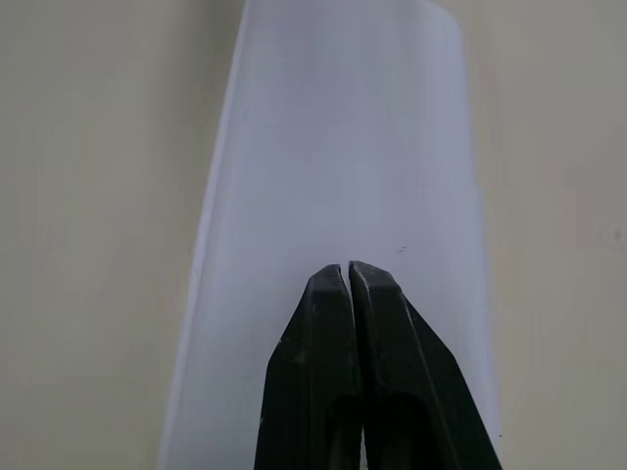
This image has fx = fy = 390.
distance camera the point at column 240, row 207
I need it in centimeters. It's about 10.6 centimeters away.
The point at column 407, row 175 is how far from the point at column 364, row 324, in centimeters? Around 7.4 centimeters.
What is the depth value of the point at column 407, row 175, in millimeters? Estimated at 131 millimeters.
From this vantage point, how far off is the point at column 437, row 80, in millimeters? Roughly 150 millimeters from the viewpoint.
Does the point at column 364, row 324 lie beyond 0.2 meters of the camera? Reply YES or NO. NO
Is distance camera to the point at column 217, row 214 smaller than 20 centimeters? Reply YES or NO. YES
